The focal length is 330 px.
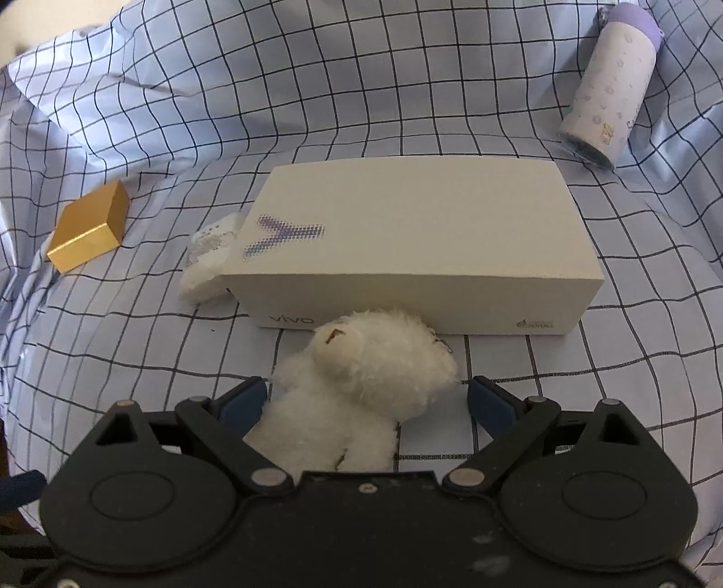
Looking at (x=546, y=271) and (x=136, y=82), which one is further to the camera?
(x=136, y=82)

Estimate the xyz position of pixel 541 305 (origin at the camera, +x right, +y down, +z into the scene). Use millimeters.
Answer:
(76, 4, 136)

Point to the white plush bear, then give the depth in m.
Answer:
[357, 398], 0.123 m

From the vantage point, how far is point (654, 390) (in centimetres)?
11.9

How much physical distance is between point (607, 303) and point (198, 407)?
0.201m

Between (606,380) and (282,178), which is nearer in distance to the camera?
(606,380)

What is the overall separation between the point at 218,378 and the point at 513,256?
15.8 cm

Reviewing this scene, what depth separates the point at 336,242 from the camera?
5.74 inches

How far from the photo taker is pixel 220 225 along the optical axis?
204mm

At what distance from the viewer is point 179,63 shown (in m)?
0.239

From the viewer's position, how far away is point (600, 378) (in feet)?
0.440

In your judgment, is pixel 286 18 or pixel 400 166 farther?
pixel 286 18

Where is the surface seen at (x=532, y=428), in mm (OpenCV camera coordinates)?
(38, 31, 69)

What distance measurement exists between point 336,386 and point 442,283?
0.189 feet

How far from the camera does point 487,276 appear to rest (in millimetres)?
126

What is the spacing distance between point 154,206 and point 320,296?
0.251m

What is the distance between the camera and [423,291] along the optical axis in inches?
5.42

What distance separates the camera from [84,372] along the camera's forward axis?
177 millimetres

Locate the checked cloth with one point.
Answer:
(587, 407)
